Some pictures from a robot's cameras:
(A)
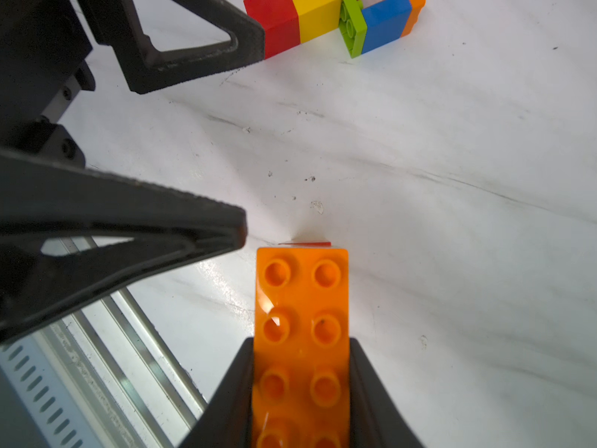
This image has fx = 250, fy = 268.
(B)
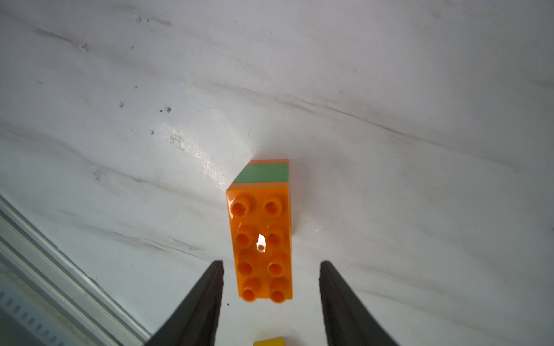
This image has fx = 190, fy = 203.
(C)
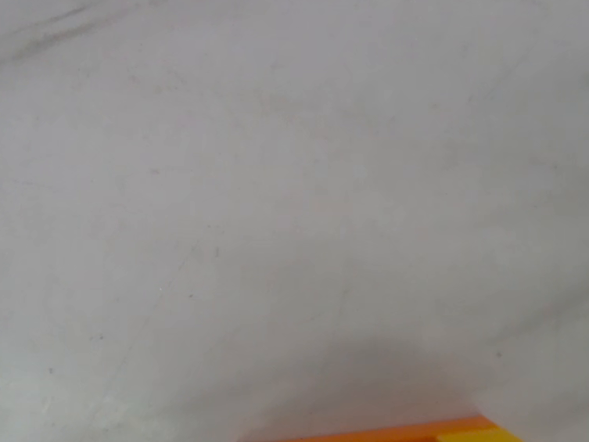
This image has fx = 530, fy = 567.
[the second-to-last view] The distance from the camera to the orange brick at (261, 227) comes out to 0.098 meters.
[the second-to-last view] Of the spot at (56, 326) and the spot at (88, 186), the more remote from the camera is the spot at (56, 326).
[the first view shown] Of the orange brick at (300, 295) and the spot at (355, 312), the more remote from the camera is the spot at (355, 312).
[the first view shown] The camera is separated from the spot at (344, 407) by 0.077 meters.
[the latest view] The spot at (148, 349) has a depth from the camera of 0.127 meters.
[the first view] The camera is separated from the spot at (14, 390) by 0.234 meters.
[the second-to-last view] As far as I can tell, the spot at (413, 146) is 0.138 meters from the camera.
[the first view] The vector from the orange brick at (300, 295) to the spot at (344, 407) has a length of 0.033 meters.
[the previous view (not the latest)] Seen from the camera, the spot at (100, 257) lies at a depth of 0.194 meters.
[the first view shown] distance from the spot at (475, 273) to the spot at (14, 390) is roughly 0.422 meters
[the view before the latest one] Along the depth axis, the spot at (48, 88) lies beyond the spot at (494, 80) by 0.032 meters.
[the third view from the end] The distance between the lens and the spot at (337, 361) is 0.079 meters.
